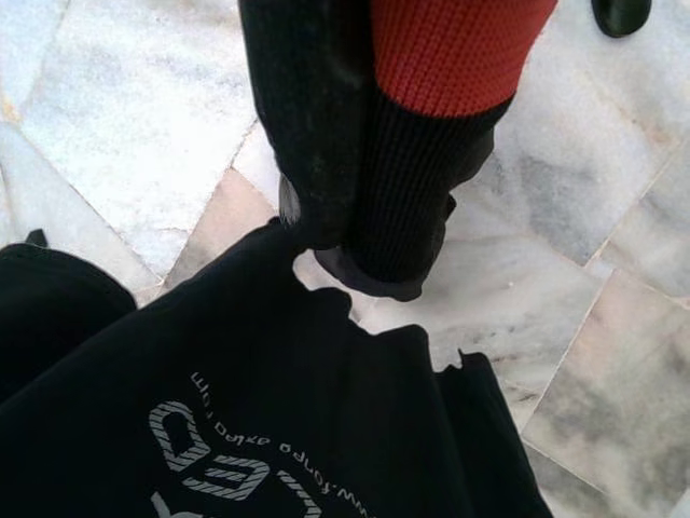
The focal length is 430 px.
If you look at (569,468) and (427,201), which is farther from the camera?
(569,468)

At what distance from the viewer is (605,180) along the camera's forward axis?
0.62 metres

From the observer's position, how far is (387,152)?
2.46 inches

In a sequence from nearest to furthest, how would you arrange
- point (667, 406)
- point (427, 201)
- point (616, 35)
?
point (427, 201)
point (616, 35)
point (667, 406)

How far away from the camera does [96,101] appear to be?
64.2 centimetres

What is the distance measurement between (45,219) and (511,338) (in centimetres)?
76.7

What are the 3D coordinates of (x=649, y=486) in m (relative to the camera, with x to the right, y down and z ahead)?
(0.518, 0.381, 0.734)

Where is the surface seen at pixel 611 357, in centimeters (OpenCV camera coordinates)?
(42.2, 14.9, 68.3)

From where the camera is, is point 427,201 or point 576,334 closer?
point 427,201

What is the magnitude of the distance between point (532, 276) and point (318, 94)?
2.159 ft

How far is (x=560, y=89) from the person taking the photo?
595 millimetres

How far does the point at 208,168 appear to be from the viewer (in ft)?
2.13

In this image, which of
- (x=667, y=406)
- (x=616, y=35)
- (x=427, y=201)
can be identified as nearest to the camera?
(x=427, y=201)

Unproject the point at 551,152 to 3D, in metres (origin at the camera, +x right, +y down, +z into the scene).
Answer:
(0.293, -0.159, 0.614)

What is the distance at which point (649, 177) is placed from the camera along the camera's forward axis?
2.021ft

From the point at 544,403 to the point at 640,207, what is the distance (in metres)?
0.34

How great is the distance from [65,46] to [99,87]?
0.07 meters

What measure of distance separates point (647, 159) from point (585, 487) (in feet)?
1.81

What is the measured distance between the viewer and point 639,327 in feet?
2.19

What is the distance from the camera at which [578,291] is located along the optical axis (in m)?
0.66

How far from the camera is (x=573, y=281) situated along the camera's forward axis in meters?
0.65

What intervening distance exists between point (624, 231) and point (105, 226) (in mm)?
797

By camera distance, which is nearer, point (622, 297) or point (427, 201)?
point (427, 201)
